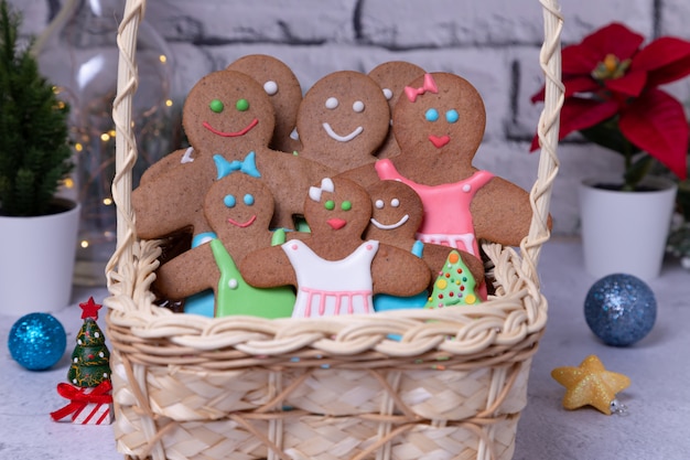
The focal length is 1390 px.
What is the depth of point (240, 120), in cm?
71.0
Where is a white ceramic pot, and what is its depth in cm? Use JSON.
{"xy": [625, 227], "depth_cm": 94.0}
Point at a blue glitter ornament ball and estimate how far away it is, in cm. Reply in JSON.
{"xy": [621, 309], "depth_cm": 80.6}
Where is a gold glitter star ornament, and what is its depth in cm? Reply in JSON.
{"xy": [590, 385], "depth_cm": 74.5}
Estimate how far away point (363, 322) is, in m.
0.593
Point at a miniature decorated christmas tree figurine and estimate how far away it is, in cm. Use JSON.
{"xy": [88, 374], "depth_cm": 73.7}
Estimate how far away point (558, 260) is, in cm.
99.1
